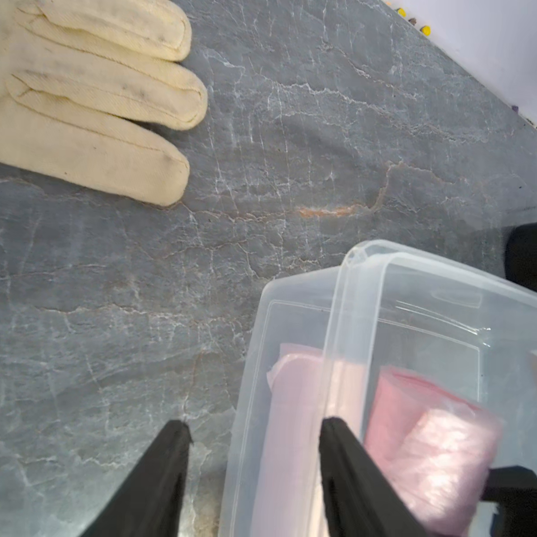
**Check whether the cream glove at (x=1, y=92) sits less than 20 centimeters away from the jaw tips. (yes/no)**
Yes.

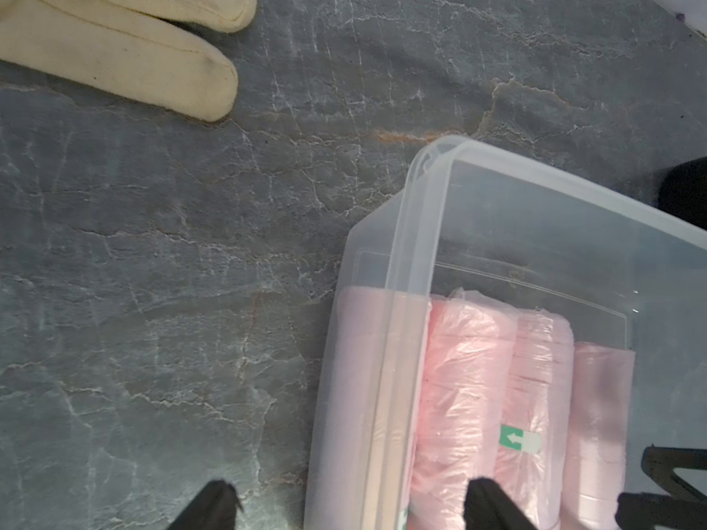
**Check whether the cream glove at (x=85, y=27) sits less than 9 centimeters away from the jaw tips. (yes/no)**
No.

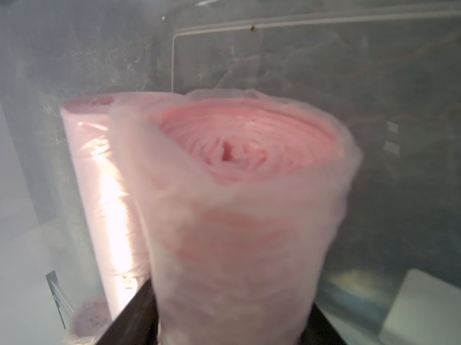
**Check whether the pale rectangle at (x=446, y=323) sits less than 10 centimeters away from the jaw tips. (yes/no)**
Yes.

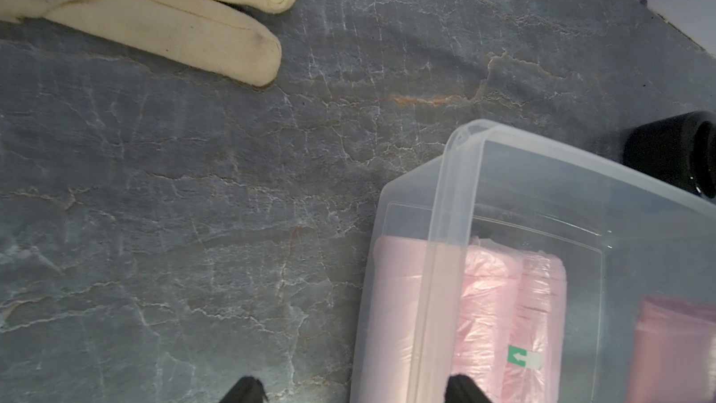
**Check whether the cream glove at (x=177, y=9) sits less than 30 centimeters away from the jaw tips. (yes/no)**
Yes.

